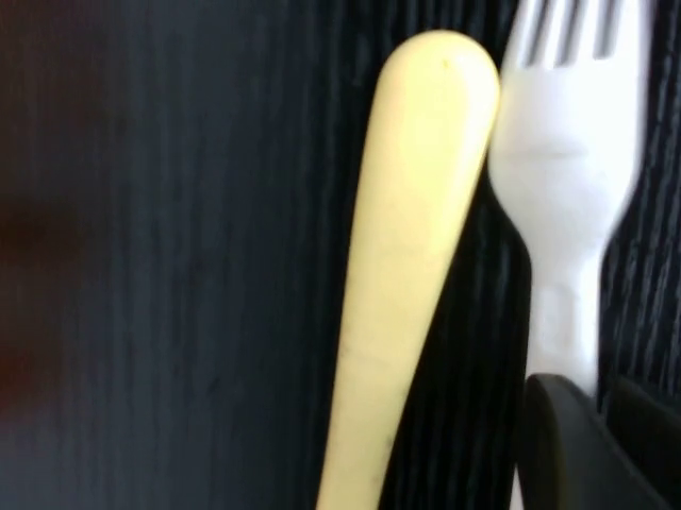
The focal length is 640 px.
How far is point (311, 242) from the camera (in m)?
0.137
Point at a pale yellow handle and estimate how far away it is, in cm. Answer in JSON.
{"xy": [433, 111], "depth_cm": 11.9}
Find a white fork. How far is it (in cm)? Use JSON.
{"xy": [570, 119], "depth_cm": 11.5}
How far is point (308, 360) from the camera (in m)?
0.141
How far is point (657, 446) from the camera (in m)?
0.094
